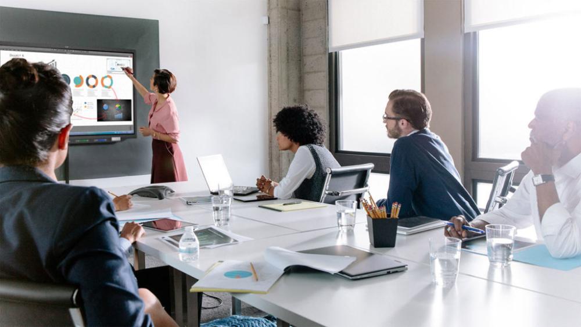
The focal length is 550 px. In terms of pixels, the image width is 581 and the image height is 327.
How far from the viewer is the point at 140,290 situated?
1718mm

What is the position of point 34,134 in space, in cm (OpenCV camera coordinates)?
(-59, -7, 127)

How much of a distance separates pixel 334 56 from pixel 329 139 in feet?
2.99

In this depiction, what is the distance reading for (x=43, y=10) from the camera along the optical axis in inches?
186

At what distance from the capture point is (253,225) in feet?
7.89

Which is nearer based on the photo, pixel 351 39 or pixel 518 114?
pixel 518 114

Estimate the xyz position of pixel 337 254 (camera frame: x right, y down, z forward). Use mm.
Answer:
(149, 289, 1761)

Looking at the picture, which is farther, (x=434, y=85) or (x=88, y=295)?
(x=434, y=85)

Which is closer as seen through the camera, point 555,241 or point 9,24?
point 555,241

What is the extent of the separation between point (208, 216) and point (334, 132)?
3625 mm

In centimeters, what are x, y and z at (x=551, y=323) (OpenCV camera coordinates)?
(56, 35, 119)

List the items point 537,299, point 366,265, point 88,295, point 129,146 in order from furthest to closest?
point 129,146
point 366,265
point 537,299
point 88,295

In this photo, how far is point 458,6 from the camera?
452 cm

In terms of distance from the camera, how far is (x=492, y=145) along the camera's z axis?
14.9 feet

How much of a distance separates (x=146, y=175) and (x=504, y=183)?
3702 millimetres

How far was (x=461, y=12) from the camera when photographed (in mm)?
4508

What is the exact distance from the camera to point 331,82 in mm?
6023

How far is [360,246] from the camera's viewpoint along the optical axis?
6.36ft

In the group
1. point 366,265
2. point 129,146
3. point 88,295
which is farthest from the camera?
point 129,146

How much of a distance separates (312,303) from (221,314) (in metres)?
2.22

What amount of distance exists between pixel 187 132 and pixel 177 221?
331cm

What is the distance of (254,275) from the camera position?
1.56 meters

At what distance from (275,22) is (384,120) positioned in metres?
3.43
